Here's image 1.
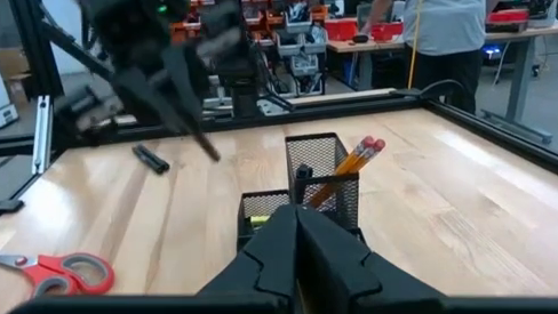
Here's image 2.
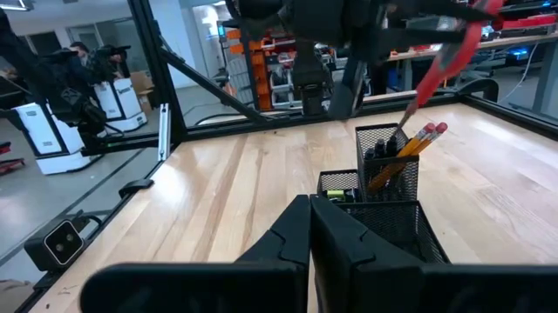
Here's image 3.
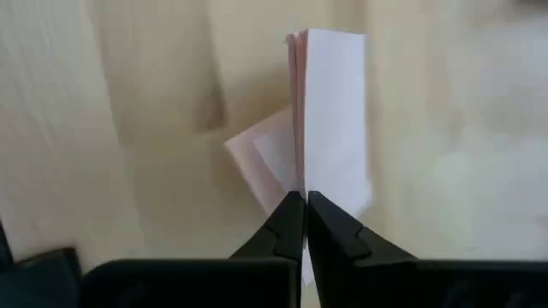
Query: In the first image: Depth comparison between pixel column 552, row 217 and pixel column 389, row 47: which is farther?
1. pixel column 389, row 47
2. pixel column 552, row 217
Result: 1.
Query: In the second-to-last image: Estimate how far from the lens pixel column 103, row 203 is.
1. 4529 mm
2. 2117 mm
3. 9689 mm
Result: 2.
